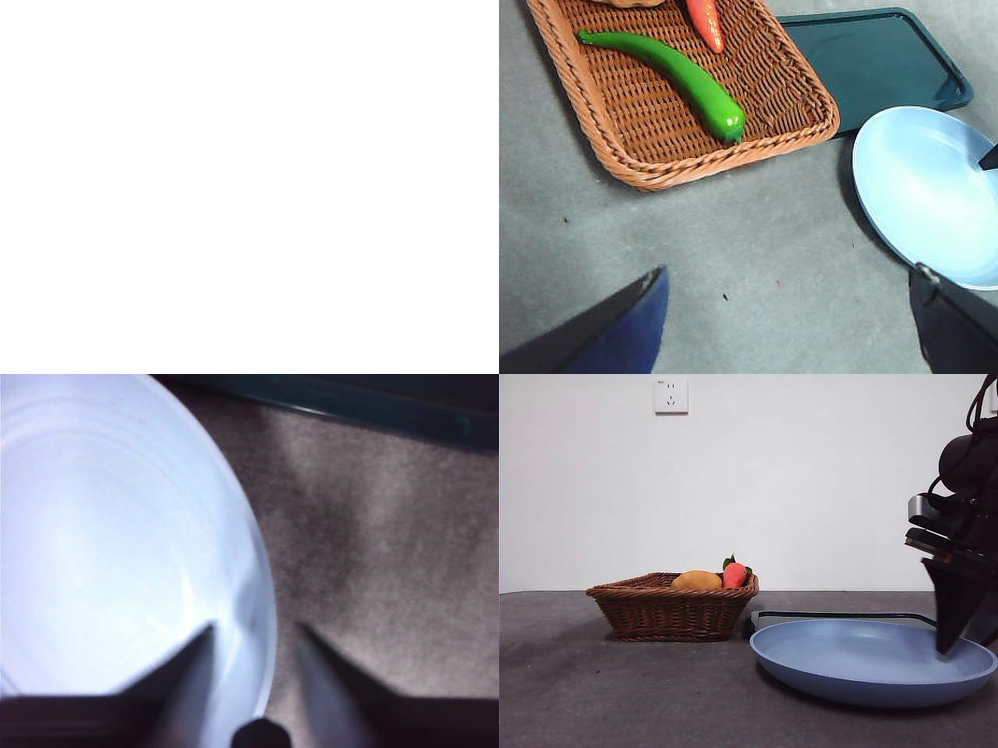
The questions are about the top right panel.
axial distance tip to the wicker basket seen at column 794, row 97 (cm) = 30.3
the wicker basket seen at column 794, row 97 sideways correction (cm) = 0.3 right
